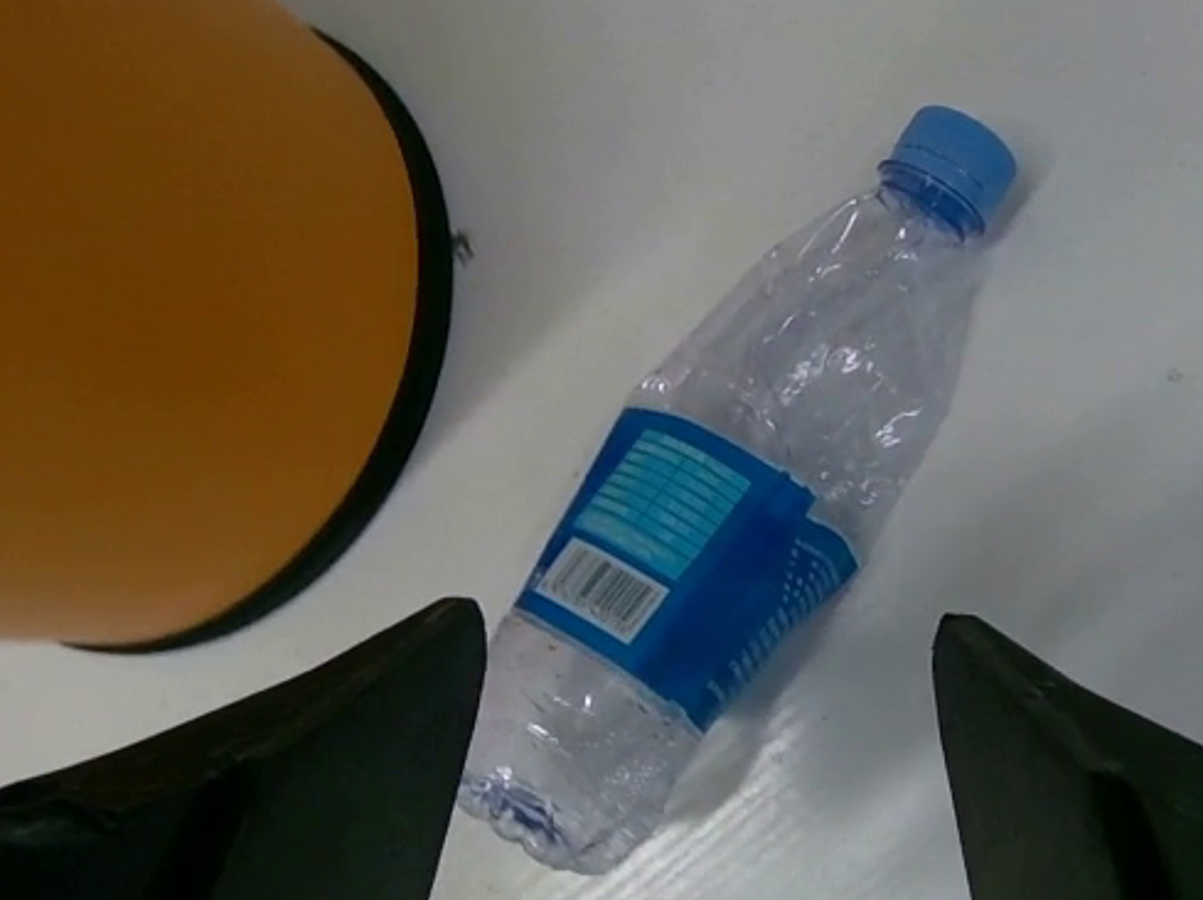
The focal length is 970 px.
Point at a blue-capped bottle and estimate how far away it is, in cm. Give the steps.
Position in the image: (751, 470)
Edge pixels: (522, 843), (968, 119)
Size in the image = √((968 − 522)² + (843 − 119)²) = 850 px
Physical size ≈ 20.9 cm
Depth = focal length × physical size / size in the image = 970 × 20.9 / 850 = 23.9 cm
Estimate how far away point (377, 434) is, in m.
0.30
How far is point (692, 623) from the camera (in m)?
0.23
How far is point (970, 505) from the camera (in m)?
0.26
